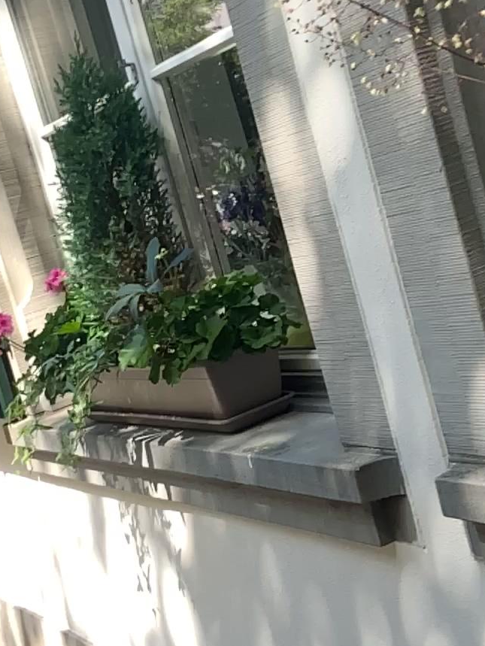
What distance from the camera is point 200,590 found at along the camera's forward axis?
8.64 ft

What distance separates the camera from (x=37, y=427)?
2652 mm

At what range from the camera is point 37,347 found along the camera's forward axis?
2719mm

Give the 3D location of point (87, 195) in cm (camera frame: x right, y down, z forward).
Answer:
(-33, -28, 259)

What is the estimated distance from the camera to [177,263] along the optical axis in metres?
2.68

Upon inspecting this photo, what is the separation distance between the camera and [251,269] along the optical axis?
2719mm

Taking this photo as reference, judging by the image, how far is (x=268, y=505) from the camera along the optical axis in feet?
7.54

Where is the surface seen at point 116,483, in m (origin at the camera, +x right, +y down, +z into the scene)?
(-0.29, 0.37, 2.76)

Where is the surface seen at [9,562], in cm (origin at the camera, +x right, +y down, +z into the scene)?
(-76, 77, 389)

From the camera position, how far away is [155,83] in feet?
9.00

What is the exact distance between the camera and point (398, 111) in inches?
64.3

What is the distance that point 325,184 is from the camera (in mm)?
1828
